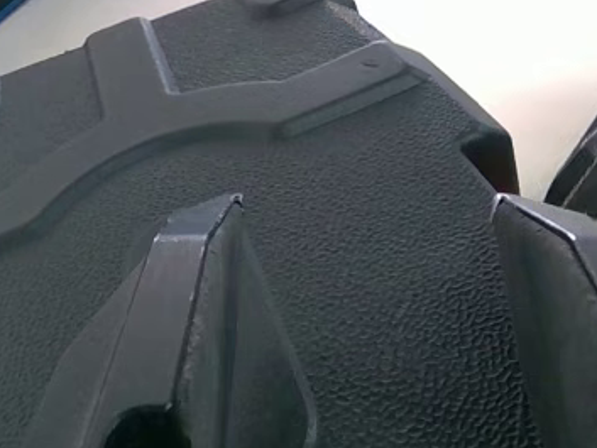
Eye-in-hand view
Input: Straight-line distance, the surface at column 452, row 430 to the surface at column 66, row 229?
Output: about 0.079 metres
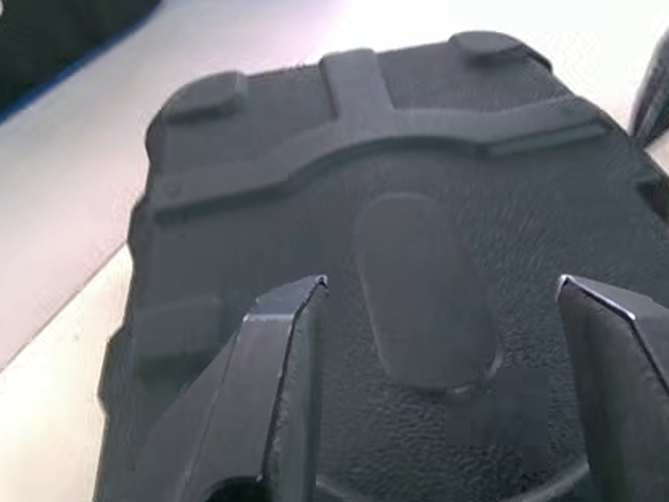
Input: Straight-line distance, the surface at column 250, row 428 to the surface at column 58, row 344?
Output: about 0.170 metres
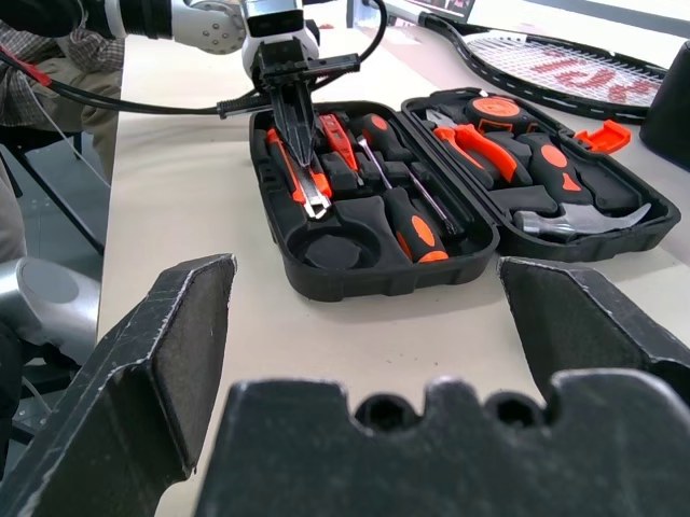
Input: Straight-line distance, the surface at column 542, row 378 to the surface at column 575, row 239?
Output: about 0.234 metres
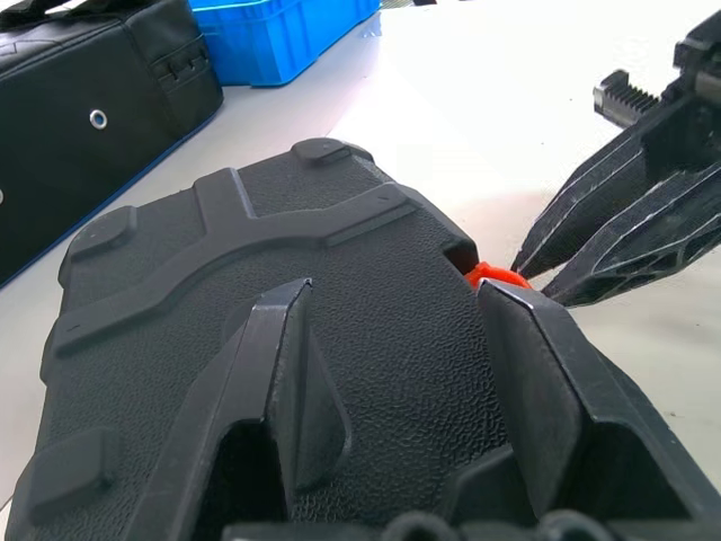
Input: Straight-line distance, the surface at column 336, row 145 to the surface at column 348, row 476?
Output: about 0.141 metres
